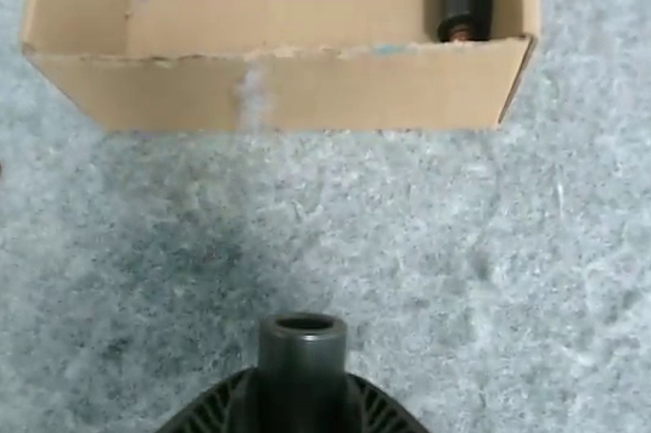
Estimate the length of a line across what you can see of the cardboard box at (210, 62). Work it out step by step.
Actual span ~ 14.8 cm
Endpoints: (31, 62), (527, 62)
Span in the image = 527 - 31 = 496 px
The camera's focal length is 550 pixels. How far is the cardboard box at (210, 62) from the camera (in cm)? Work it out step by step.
Depth = focal length * actual span / span in the image = 550 * 14.8 / 496 = 16.4 cm
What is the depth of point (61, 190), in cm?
21.0
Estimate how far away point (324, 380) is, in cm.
11.7
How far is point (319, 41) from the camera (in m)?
0.209
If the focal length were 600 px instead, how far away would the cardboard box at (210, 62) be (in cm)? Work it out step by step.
Depth = focal length * actual span / span in the image = 600 * 14.8 / 496 = 17.9 cm
